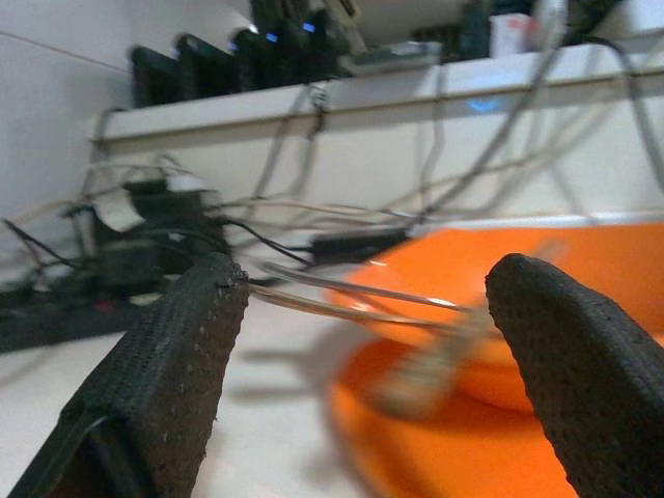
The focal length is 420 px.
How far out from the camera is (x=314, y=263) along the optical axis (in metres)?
0.562

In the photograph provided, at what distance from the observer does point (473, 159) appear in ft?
1.845

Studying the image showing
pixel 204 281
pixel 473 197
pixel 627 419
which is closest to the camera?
pixel 627 419

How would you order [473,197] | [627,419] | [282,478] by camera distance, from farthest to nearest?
[473,197] → [282,478] → [627,419]

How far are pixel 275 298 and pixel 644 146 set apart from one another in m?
0.563

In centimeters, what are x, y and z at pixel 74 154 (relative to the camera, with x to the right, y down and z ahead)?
(-41.4, -15.0, 65.2)

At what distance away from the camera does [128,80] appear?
2.522 feet

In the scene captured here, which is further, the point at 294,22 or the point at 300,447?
the point at 294,22

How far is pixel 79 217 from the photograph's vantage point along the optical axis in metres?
0.584

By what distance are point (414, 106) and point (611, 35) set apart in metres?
0.235

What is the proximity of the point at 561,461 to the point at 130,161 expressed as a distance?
30.16 inches

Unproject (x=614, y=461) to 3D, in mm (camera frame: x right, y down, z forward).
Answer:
(41, 31, 62)

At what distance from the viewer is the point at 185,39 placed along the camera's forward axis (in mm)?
659

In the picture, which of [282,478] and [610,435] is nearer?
[610,435]

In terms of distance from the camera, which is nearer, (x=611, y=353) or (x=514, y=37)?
(x=611, y=353)

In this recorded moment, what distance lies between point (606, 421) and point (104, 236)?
0.605m

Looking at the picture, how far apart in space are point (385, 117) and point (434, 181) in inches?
4.39

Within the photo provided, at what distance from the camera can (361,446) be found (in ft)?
0.563

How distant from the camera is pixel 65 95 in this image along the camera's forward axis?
644 millimetres

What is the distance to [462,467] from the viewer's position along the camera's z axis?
164 mm

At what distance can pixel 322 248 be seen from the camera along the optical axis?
567 mm

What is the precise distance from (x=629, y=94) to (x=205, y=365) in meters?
0.615

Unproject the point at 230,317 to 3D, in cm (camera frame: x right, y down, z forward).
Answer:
(-2.3, 1.5, 9.0)
